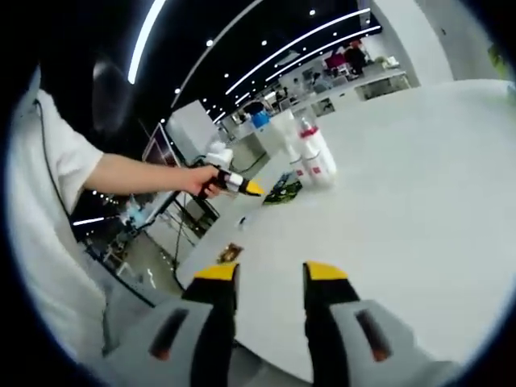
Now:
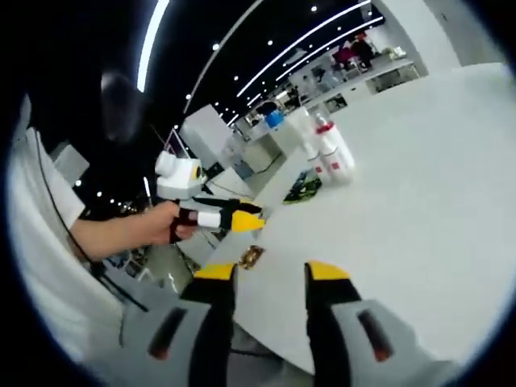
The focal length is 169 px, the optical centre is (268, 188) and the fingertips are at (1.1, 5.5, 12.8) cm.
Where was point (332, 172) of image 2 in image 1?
[313, 176]
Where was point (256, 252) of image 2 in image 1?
[234, 251]
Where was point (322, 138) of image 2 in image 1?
[305, 142]
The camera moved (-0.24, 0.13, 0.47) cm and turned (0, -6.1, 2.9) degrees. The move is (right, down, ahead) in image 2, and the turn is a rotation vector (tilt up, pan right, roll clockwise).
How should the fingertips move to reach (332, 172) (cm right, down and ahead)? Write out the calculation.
Match in image 1: (313, 176)
Lens distortion: small
Without the rotation = (313, 176) rotated by (0, 6.1, -2.9) degrees = (332, 173)
Disparity in y = 173 - 172 = 1 px, too small to triangulate
Estimated depth ≈ 34.3 cm
Right of the camera ≈ 13.7 cm
Down from the camera ≈ -3.4 cm
Offset = (right, down, depth) - fingertips = (13.7, -3.4, 34.3) - (1.1, 5.5, 12.8) = (12.6, -8.9, 21.5) cm
Would closing now pinch that exact spot? no
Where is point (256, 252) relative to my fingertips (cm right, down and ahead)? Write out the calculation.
Match in image 1: (234, 251)
Lens distortion: small
Without the rotation = (234, 251) rotated by (0, 6.1, -2.9) degrees = (256, 251)
Disparity in y = 251 - 252 = -1 px, too small to triangulate
Estimated depth ≈ 35.3 cm
Right of the camera ≈ -2.6 cm
Down from the camera ≈ 14.1 cm
Offset = (right, down, depth) - fingertips = (-2.6, 14.1, 35.3) - (1.1, 5.5, 12.8) = (-3.7, 8.6, 22.5) cm
Would closing now pinch that exact spot? no
